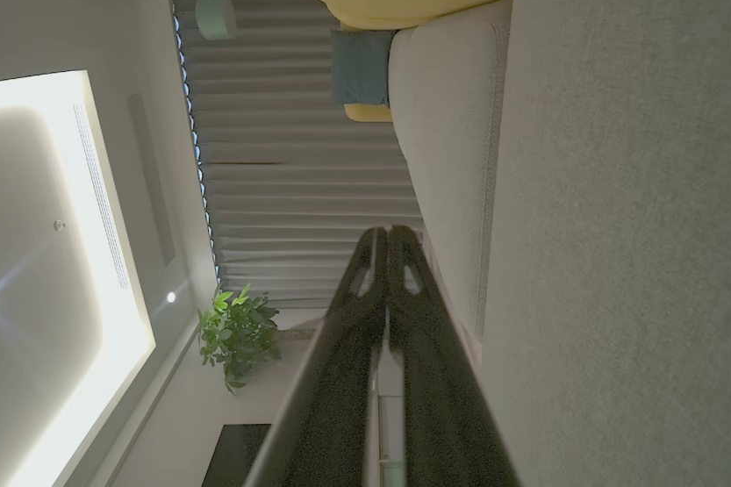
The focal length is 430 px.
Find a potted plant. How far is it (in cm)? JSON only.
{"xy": [237, 325], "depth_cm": 361.8}
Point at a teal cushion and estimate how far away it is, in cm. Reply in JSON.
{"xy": [361, 46], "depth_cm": 271.2}
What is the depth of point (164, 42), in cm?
357.5
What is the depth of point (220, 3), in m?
3.018
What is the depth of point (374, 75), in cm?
272.1
